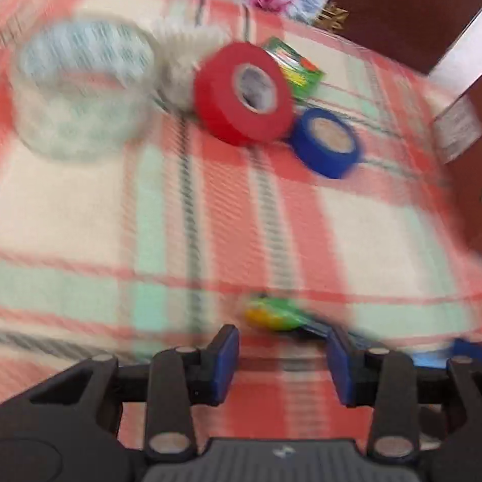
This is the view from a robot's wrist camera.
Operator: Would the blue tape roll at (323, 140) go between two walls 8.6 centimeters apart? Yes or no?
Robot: yes
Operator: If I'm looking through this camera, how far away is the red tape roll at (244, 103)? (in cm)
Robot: Around 22.1 centimeters.
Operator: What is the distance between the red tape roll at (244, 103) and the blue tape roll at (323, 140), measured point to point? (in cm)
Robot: About 6.4 centimeters, straight-line.
